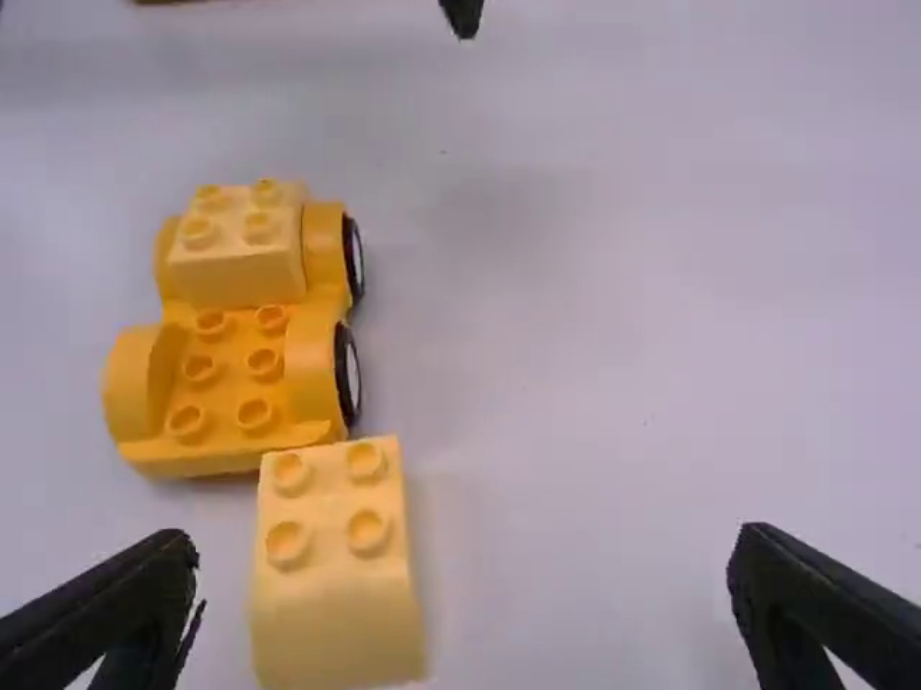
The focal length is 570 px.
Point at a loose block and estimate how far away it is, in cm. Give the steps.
Pixel: (338, 590)
Opposite edges: (251, 580), (412, 557)
Size in the image = √((412 - 251)² + (580 - 557)²) = 163 px
Actual size ≈ 3.3 cm
Distance from the camera = focal length × actual size / size in the image = 570 × 3.3 / 163 = 11.5 cm
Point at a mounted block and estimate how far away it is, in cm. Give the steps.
Pixel: (238, 262)
Opposite edges: (171, 244), (300, 244)
Size in the image = 300 - 171 = 129 px
Actual size ≈ 3.4 cm
Distance from the camera = focal length × actual size / size in the image = 570 × 3.4 / 129 = 15.0 cm
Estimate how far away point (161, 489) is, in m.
0.150
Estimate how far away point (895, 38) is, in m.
0.318
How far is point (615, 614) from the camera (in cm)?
12.6
